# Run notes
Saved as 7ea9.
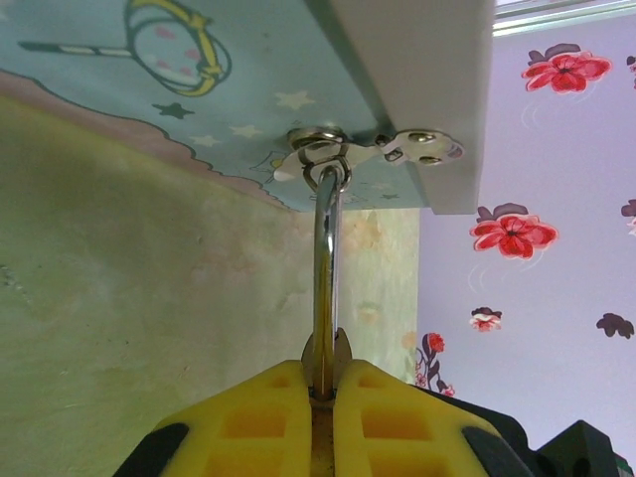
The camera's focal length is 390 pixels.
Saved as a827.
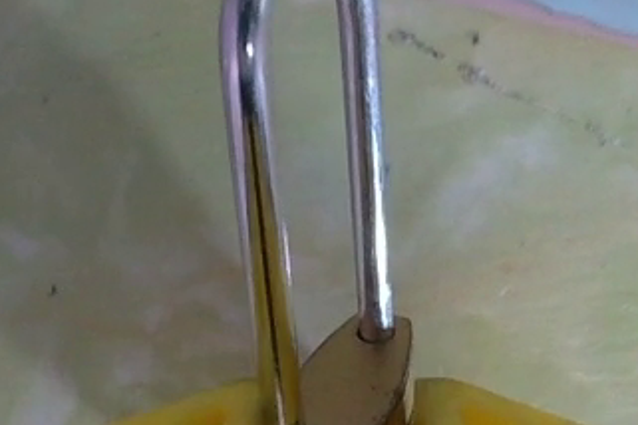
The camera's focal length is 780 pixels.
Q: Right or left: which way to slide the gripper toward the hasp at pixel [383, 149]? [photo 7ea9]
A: Right
